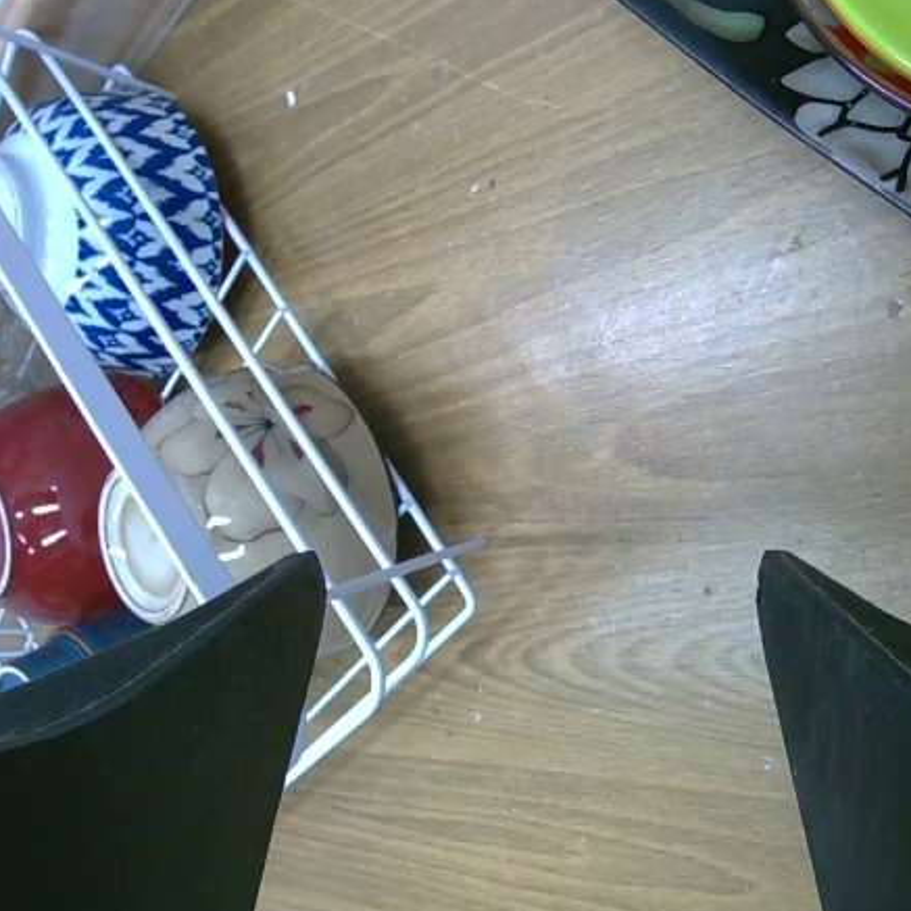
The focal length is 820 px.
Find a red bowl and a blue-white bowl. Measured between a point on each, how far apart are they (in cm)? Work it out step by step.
Red bowl: at (19, 490), depth ≈ 30.9 cm
Blue-white bowl: at (151, 130), depth ≈ 30.3 cm
Difference across the image ≈ 14.5 cm
Depth difference = 30.9 − 30.3 = 0.6 cm
Straight-line distance = √(difference across the image² + depth difference²) = √(14.5² + 0.6²) = 14.5 cm
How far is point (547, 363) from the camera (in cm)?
26.6
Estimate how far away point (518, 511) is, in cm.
28.3
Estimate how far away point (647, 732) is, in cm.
27.1
